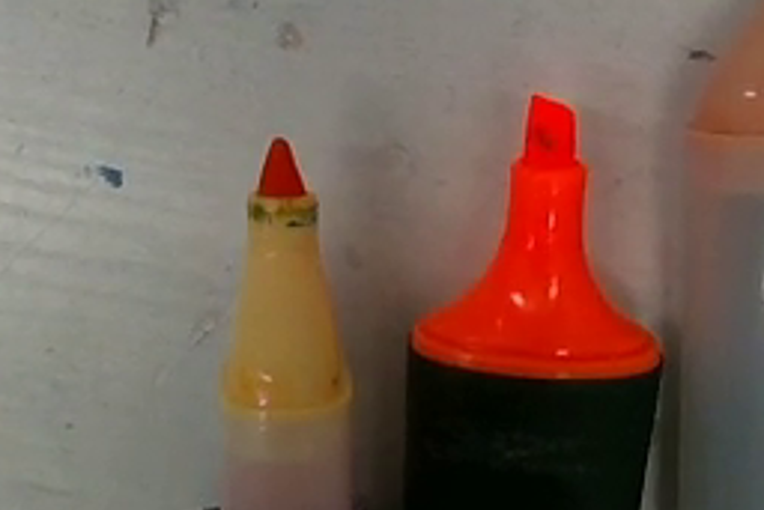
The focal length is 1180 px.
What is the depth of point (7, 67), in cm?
13.7
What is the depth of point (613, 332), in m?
0.124
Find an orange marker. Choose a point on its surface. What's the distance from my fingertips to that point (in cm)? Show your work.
Where the fingertips would meet: at (283, 490), depth ≈ 14.9 cm
Orange marker: at (532, 377), depth ≈ 12.3 cm
Ahead = object depth - fingertip depth = 12.3 - 14.9 = -2.6 cm
Right of the fingertips ≈ 2.6 cm
Down from the fingertips ≈ -1.5 cm
Distance = √(ahead² + right² + down²) = √((-2.6)² + 2.6² + (-1.5)²) = 4.0 cm
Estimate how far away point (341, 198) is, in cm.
13.5
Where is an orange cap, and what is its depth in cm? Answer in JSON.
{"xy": [541, 317], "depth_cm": 12.3}
